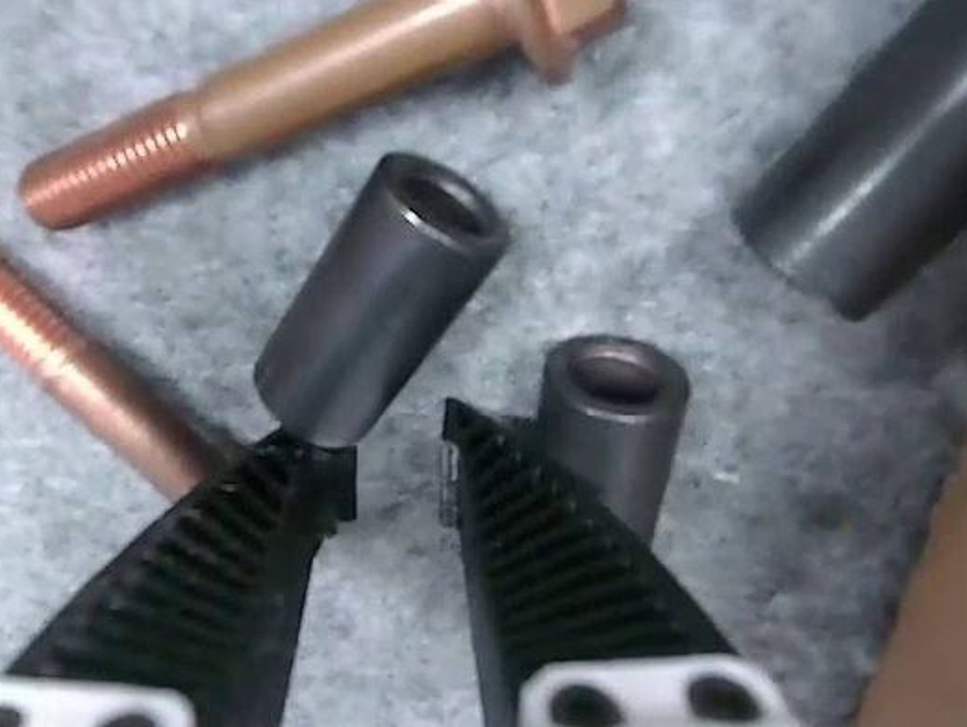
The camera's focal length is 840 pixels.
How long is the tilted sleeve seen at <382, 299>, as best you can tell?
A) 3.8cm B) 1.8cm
A
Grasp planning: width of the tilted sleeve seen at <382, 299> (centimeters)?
1.7cm.
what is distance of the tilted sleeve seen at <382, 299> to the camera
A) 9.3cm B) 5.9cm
A
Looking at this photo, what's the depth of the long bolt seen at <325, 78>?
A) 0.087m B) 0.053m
A
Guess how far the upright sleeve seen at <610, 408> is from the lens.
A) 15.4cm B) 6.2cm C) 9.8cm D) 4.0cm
C
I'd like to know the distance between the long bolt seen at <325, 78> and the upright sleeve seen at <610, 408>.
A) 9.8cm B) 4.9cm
B
